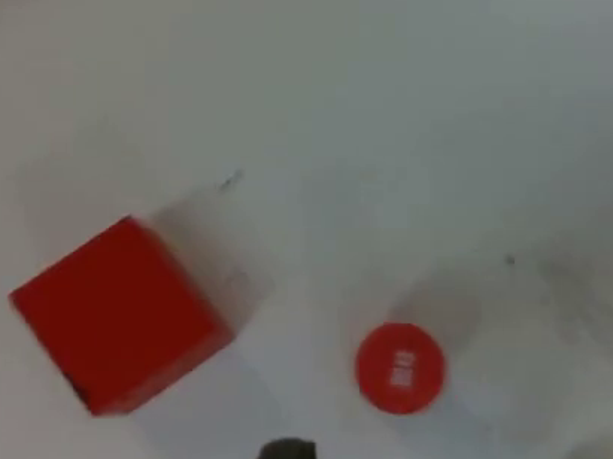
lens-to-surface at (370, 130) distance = 36.4cm
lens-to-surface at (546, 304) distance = 34.7cm
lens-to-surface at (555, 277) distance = 34.9cm
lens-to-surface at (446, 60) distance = 36.9cm
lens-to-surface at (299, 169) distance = 36.2cm
